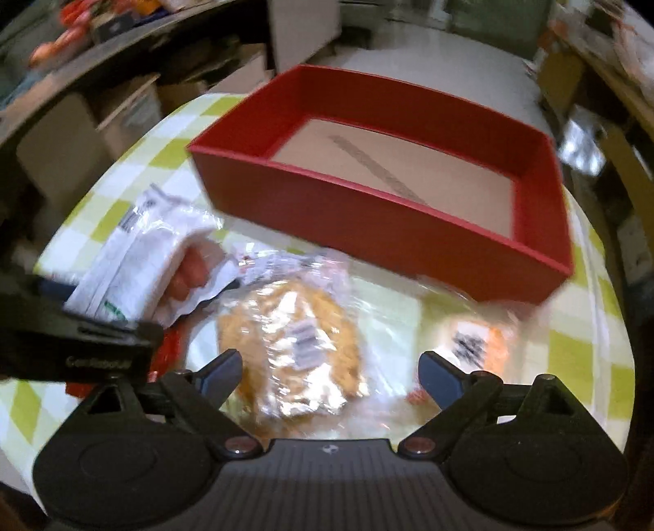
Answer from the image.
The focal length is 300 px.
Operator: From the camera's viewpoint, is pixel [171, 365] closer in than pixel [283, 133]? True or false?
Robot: True
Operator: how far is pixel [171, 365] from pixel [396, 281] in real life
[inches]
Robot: 6.7
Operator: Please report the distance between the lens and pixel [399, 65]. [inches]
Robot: 39.9
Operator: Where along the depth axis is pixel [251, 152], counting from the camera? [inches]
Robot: 10.7
